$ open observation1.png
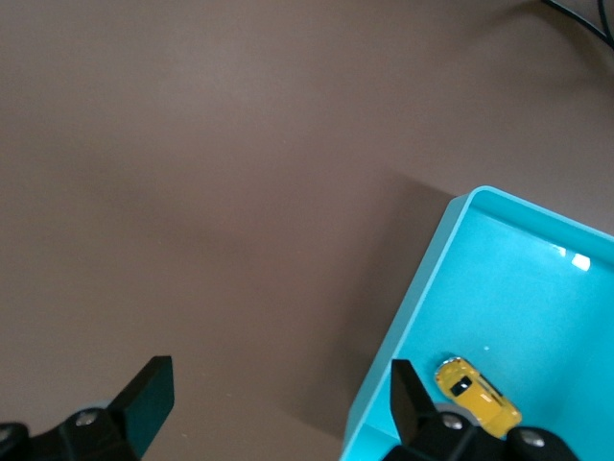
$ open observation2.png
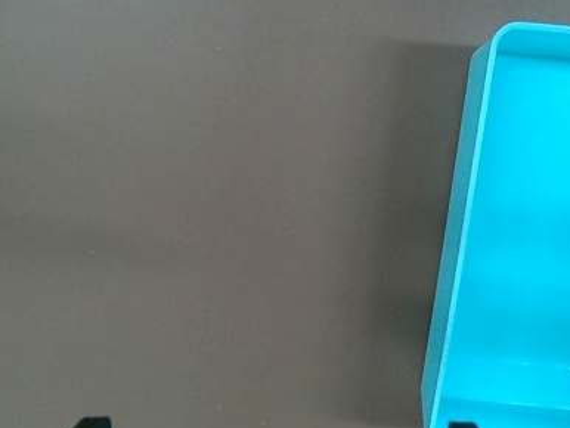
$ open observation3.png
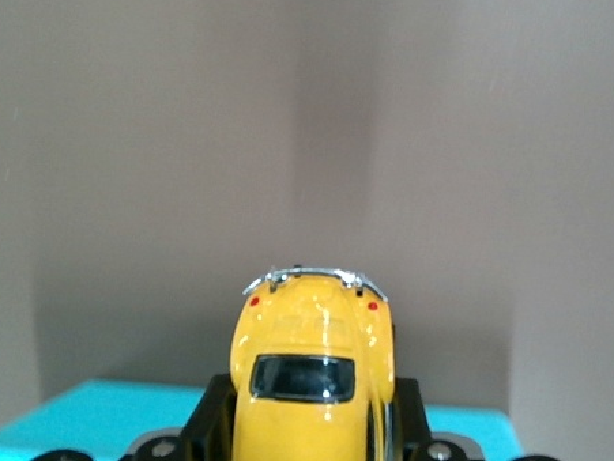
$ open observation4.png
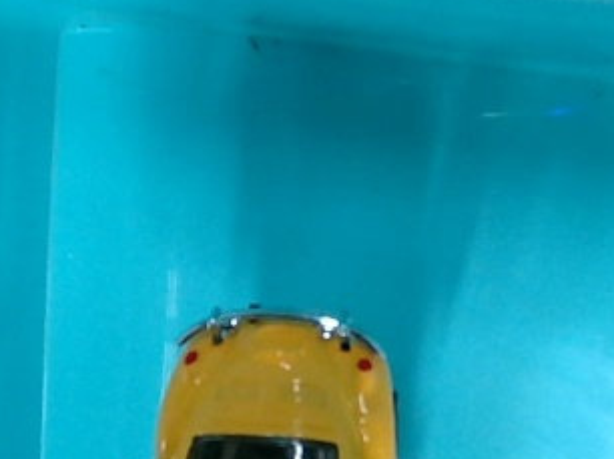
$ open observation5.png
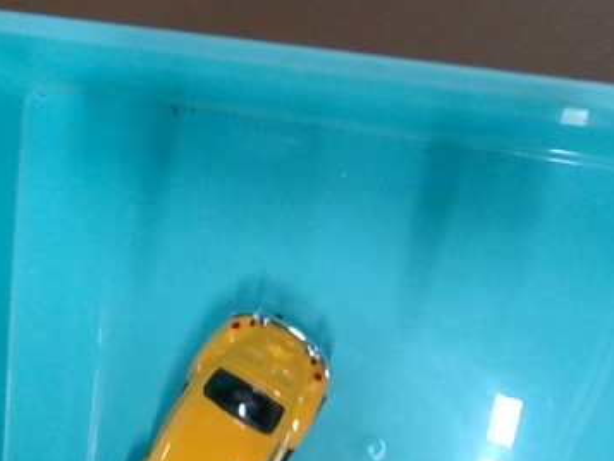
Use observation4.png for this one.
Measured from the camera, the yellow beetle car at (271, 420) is 139 mm away.
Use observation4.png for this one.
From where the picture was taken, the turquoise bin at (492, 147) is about 191 mm away.
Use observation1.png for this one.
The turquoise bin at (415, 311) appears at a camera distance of 333 mm.
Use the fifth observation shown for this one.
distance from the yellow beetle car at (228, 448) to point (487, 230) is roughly 110 mm
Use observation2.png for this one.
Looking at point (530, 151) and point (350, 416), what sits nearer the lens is point (530, 151).
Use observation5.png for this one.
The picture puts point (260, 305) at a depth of 239 mm.
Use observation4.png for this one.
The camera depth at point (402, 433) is 213 mm.
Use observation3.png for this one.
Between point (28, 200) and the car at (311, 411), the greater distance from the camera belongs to point (28, 200).
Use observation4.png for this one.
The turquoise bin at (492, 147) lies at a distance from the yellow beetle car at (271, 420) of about 92 mm.
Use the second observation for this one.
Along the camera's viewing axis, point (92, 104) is 466 mm out.
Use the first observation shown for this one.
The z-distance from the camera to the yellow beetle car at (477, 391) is 402 mm.
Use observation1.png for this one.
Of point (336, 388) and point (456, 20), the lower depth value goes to point (456, 20).
